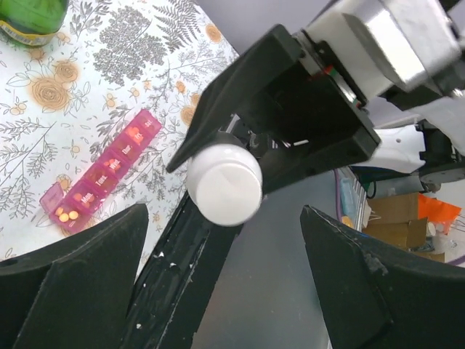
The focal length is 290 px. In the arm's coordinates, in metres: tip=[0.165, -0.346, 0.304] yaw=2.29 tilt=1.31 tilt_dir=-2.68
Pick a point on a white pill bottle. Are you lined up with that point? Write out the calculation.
White pill bottle: at (223, 183)
Spot straight below the gripper: (67, 245)
Error right in the picture: about 0.005 m
Error up in the picture: about 0.018 m
Picture right, in the arm's axes = (cos(yaw), sin(yaw)) = (cos(2.29), sin(2.29)) = (-0.659, 0.752)
Picture up, in the arm's axes = (-sin(yaw), cos(yaw)) = (-0.752, -0.659)
Move = error right * picture right + error up * picture up = 0.005 * (-0.659, 0.752) + 0.018 * (-0.752, -0.659) = (-0.017, -0.008) m
New position = tip + move = (0.165, -0.346) + (-0.017, -0.008) = (0.148, -0.354) m
Length of the move = sqrt((-0.017)^2 + (-0.008)^2) = 0.019 m
Lined up (within 0.02 m)? 0.019 < 0.02, so yes
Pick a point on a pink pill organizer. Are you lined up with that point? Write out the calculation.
Pink pill organizer: at (71, 210)
Spot straight below the gripper: (67, 245)
Error right in the picture: about -0.006 m
Error up in the picture: about 0.041 m
Picture right, in the arm's axes = (cos(yaw), sin(yaw)) = (cos(2.29), sin(2.29)) = (-0.659, 0.752)
Picture up, in the arm's axes = (-sin(yaw), cos(yaw)) = (-0.752, -0.659)
Move = error right * picture right + error up * picture up = -0.006 * (-0.659, 0.752) + 0.041 * (-0.752, -0.659) = (-0.027, -0.032) m
New position = tip + move = (0.165, -0.346) + (-0.027, -0.032) = (0.138, -0.378) m
Length of the move = sqrt((-0.027)^2 + (-0.032)^2) = 0.042 m
Lined up (within 0.02 m)? 0.042 >= 0.02, so no
